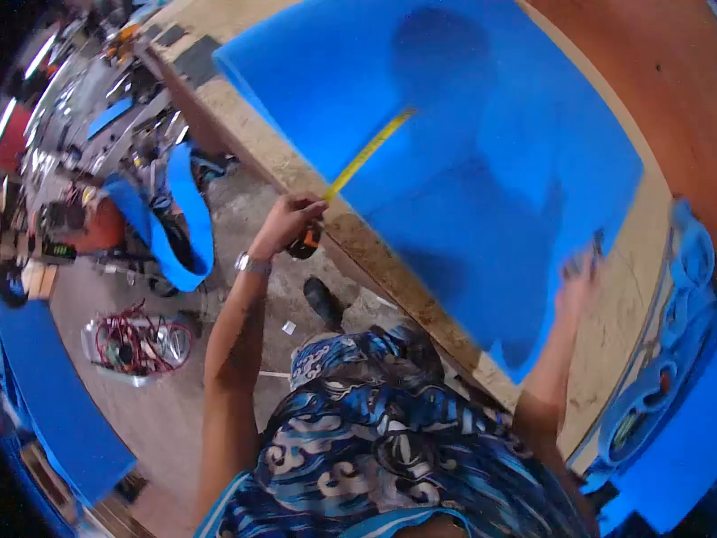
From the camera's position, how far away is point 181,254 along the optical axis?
122.0cm

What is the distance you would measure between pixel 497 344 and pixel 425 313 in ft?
0.569

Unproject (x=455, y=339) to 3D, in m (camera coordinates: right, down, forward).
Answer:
(0.189, 0.141, 0.510)

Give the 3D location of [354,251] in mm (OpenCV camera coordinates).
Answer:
(-8, -33, 511)

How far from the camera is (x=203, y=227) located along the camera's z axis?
129.1 cm

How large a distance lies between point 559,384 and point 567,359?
44 millimetres

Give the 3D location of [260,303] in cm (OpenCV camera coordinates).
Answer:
(-14.1, 4.9, 37.3)

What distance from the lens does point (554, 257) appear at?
484 mm

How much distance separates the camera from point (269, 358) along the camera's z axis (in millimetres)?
1320

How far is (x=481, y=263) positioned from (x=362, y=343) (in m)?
0.306

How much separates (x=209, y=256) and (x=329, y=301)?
0.680m

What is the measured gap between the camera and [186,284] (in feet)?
3.881

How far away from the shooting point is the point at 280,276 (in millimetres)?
1423

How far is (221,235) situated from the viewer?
133.8 centimetres

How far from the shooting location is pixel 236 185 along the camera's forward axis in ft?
4.394

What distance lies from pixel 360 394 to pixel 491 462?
0.563 feet

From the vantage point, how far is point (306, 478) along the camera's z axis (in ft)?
0.584

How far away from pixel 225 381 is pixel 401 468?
0.226 m
